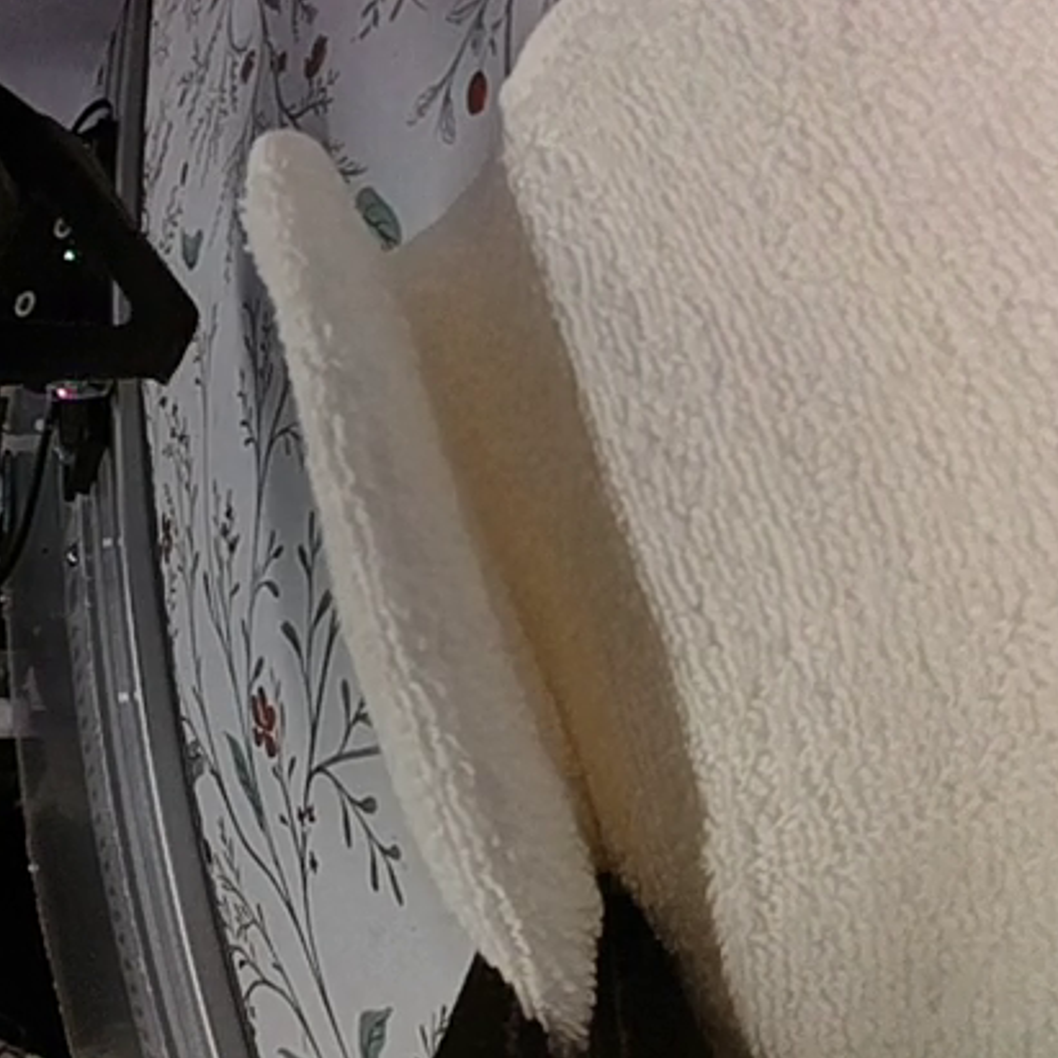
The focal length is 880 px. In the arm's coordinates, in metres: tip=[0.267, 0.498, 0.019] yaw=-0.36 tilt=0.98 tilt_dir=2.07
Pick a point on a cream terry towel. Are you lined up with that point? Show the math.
Cream terry towel: at (845, 472)
Spot straight below the gripper: (626, 910)
Error right in the image ~ 0.032 m
Error up in the image ~ 0.051 m
Image right, in the arm's axes = (cos(yaw), sin(yaw)) = (cos(-0.36), sin(-0.36)) = (0.936, -0.352)
Image up, in the arm's axes = (-sin(yaw), cos(yaw)) = (0.352, 0.936)
Move = error right * image right + error up * image up = 0.032 * (0.936, -0.352) + 0.051 * (0.352, 0.936) = (0.048, 0.036) m
Target = tip + move = (0.267, 0.498) + (0.048, 0.036) = (0.315, 0.534) m
Distance to move = sqrt(0.048**2 + 0.036**2) = 0.060 m
Lined up (within 0.02 m)? 0.060 >= 0.02, so no
